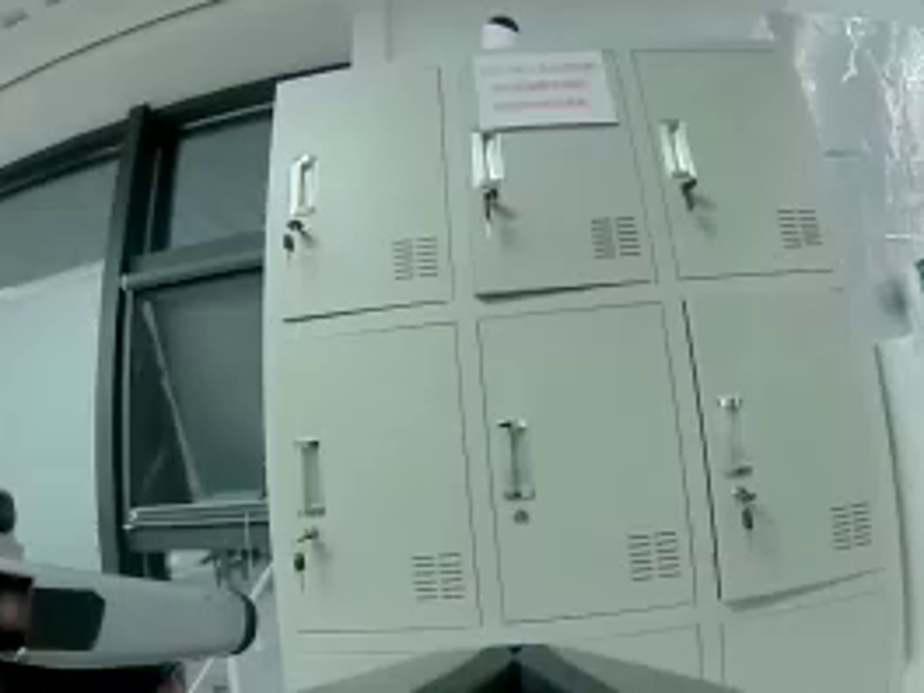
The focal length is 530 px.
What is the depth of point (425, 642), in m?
0.67
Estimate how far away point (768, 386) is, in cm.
70.3
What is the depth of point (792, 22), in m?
0.82
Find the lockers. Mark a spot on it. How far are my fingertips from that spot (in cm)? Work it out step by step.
Where the fingertips would meet: pixel (497, 648), depth ≈ 10.7 cm
Lockers: pixel (554, 393), depth ≈ 71.2 cm
Ahead = object depth − fingertip depth = 71.2 − 10.7 = 60.5 cm
Right of the fingertips ≈ 4.0 cm
Down from the fingertips ≈ -6.3 cm
Straight-line distance = √(ahead² + right² + down²) = √(60.5² + 4.0² + (-6.3)²) = 61.0 cm
